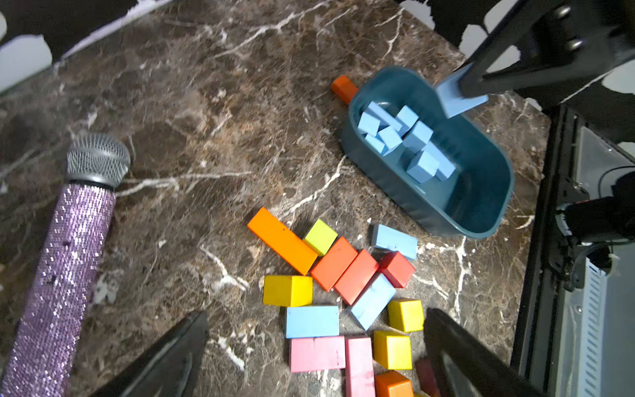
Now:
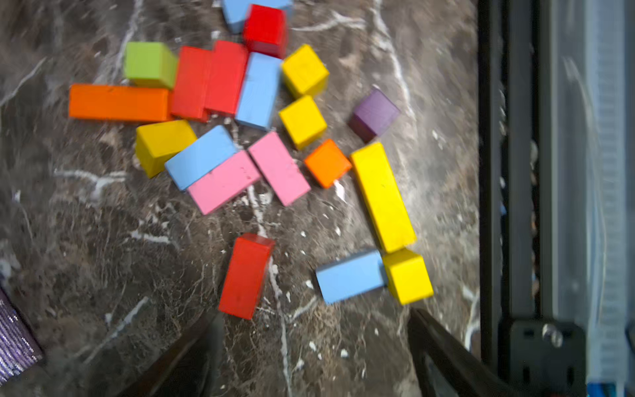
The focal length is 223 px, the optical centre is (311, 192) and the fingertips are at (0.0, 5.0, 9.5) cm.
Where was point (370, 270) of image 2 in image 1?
out of view
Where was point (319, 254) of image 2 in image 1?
out of view
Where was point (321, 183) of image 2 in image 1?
out of view
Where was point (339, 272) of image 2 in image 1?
out of view
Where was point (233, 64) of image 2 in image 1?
[366, 270]
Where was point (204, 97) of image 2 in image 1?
[337, 278]
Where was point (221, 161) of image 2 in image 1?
[326, 335]
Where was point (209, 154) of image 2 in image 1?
[321, 324]
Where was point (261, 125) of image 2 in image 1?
[364, 328]
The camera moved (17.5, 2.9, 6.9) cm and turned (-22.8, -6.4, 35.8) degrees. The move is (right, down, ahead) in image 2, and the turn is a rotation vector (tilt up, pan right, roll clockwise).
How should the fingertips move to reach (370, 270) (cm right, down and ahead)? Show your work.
Same point in image 1: out of view, so can't triangulate
Estimated depth ≈ 19.7 cm
Right of the camera ≈ 5.2 cm
Down from the camera ≈ 6.4 cm
Offset = (right, down, depth) − fingertips = (5.2, 6.4, 19.7) − (0.0, 5.0, 9.5) = (5.2, 1.4, 10.2) cm
If I closed now, would that point be between the fingertips? no
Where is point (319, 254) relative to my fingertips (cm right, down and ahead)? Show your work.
Same point in image 1: out of view, so can't triangulate
Estimated depth ≈ 21.2 cm
Right of the camera ≈ 0.8 cm
Down from the camera ≈ 5.5 cm
Offset = (right, down, depth) − fingertips = (0.8, 5.5, 21.2) − (0.0, 5.0, 9.5) = (0.8, 0.5, 11.7) cm
If I closed now, would that point be between the fingertips? no
